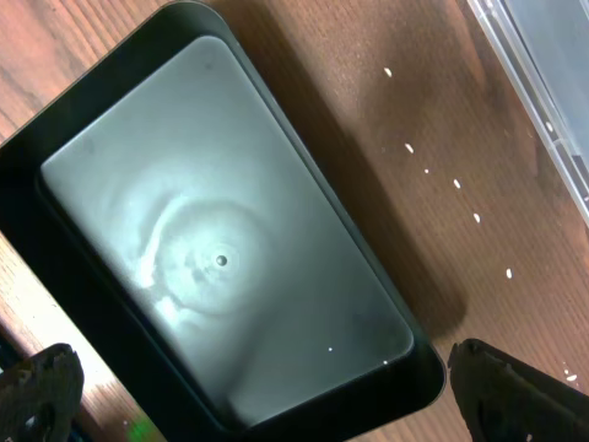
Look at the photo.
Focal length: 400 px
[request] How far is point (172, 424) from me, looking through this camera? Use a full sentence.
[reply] Point (172, 424) lies at roughly 10.9 in from the camera.
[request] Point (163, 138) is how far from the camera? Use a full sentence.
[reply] Point (163, 138) sits 9.9 in from the camera.
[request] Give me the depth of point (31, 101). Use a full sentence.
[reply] The depth of point (31, 101) is 10.0 in.
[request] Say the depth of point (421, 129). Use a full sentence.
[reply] The depth of point (421, 129) is 9.7 in.
